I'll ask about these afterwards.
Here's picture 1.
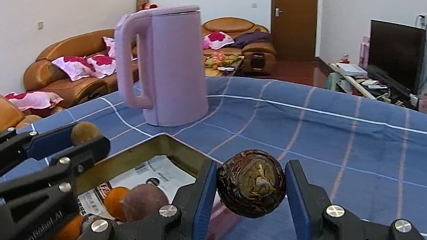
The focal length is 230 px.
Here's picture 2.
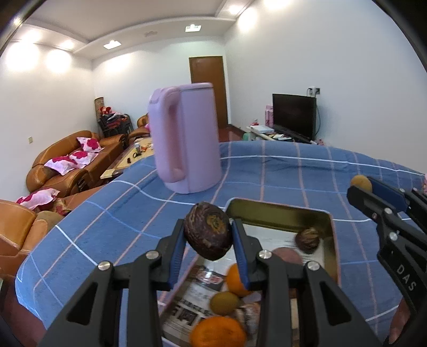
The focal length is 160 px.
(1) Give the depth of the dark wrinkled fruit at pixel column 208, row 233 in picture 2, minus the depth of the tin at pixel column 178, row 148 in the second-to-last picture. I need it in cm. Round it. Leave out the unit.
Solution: -19
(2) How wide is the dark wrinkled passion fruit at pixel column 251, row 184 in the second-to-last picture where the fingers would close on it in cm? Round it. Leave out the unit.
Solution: 4
